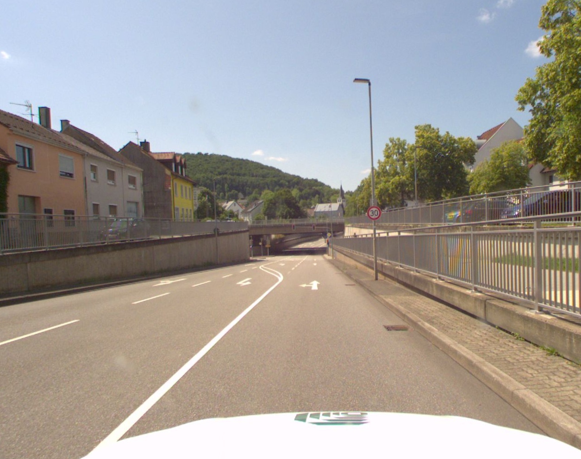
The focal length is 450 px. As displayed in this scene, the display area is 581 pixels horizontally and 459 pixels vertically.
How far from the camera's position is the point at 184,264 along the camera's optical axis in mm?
34114

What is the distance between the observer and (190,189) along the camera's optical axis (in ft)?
226

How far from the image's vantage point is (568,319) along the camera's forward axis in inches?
207

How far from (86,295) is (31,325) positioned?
6247 millimetres

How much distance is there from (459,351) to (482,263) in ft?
8.60

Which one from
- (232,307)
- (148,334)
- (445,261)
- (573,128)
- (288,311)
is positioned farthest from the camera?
(573,128)

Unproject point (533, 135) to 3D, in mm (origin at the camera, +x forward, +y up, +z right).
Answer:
(18911, 4045, 10678)

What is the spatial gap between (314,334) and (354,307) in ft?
11.6

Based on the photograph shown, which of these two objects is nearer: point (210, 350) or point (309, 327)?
point (210, 350)

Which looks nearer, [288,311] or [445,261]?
[445,261]

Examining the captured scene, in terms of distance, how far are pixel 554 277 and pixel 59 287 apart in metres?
17.3

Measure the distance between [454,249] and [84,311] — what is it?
9265 millimetres

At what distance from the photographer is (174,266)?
3173cm

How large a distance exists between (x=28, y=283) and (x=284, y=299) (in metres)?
9.04

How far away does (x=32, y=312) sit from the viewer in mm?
11778

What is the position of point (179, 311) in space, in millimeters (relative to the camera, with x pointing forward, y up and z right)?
(11209, -1991, -2660)

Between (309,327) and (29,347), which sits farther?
(309,327)

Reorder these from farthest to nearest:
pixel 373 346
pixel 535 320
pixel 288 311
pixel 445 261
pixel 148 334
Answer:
pixel 288 311, pixel 445 261, pixel 148 334, pixel 373 346, pixel 535 320

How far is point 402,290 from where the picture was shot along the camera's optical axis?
13.7 m

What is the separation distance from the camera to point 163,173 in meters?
58.2

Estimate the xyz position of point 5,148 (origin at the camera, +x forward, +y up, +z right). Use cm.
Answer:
(2608, 431, -1543)

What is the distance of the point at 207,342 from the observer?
740cm

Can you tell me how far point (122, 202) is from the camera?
42170 mm
